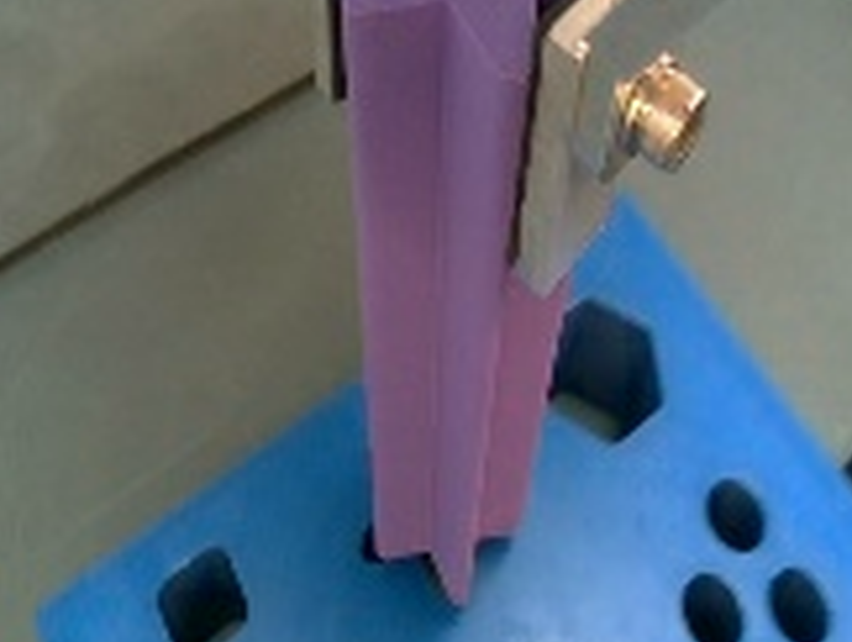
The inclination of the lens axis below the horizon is 56°.
